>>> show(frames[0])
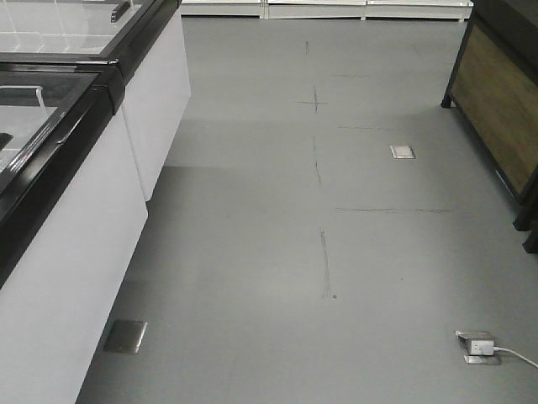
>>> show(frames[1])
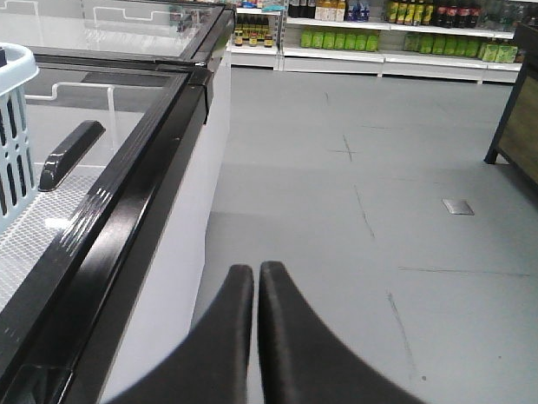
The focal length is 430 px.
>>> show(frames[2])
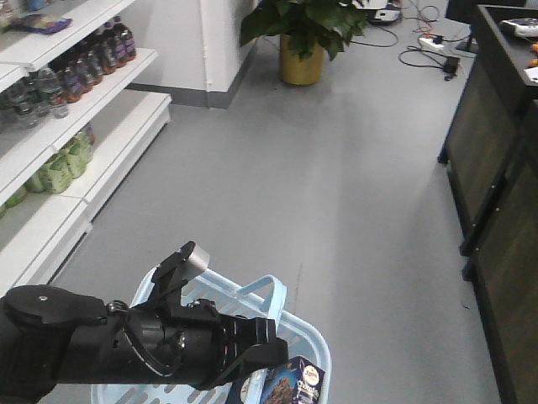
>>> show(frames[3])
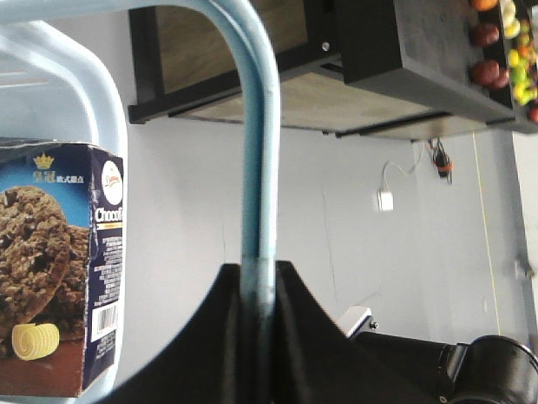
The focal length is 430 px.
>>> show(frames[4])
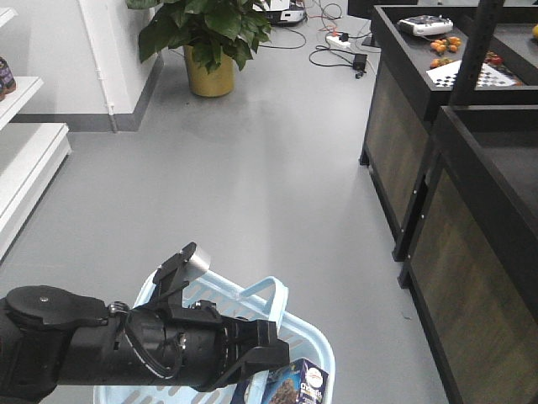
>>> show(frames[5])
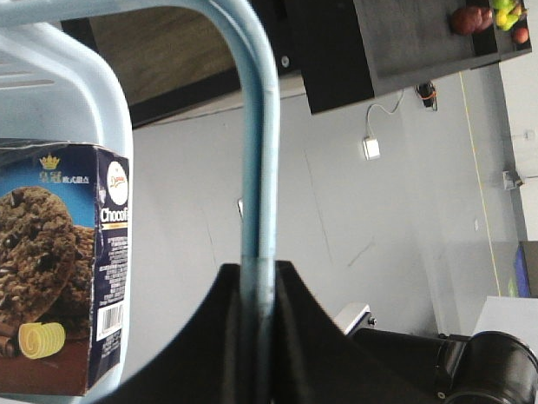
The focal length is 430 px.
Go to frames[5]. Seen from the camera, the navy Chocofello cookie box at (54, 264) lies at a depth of 23 centimetres.
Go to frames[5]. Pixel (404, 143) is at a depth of 284 centimetres.
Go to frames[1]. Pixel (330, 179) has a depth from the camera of 222 centimetres.
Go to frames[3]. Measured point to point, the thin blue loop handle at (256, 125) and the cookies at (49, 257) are 17 centimetres apart.
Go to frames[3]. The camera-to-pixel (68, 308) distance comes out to 22 centimetres.
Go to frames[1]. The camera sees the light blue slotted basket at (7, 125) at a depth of 38 centimetres.
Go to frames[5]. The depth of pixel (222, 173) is 141 centimetres.
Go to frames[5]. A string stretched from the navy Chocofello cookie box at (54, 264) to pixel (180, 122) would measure 110 centimetres.
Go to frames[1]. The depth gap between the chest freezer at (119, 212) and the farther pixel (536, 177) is 165 centimetres.
